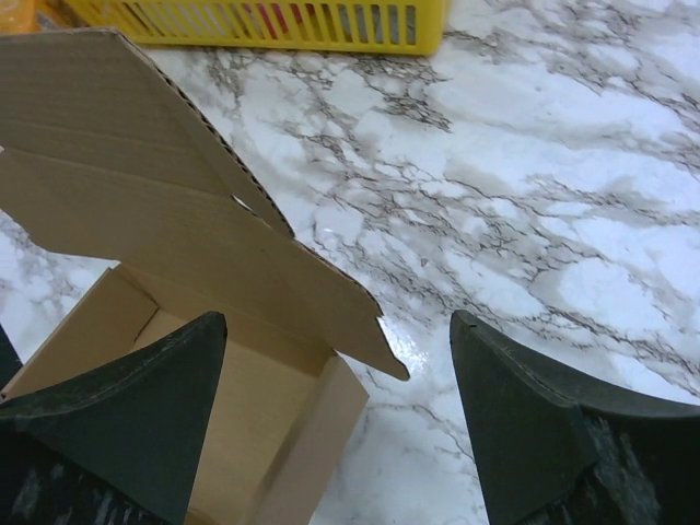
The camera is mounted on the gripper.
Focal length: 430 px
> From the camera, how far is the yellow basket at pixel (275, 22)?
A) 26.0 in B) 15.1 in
B
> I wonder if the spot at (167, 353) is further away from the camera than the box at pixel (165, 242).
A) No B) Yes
A
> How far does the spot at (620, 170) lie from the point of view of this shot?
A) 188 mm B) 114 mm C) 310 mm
C
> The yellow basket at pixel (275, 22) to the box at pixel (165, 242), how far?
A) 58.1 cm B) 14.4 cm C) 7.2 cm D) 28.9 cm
D
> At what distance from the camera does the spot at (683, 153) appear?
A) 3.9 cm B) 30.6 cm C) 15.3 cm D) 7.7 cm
B
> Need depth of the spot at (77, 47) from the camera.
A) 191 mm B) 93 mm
B
